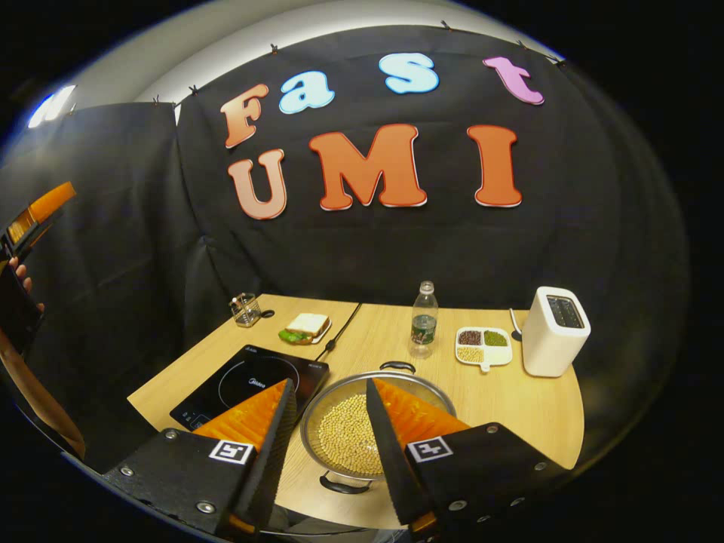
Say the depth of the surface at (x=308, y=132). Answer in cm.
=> 62.7 cm
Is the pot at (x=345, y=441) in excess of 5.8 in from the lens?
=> Yes
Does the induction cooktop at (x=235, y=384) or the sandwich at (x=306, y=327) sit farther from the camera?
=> The sandwich
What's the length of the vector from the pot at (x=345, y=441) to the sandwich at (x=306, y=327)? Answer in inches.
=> 16.2 in
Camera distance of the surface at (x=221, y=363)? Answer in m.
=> 0.580 m
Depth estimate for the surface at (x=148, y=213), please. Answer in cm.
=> 69.3 cm
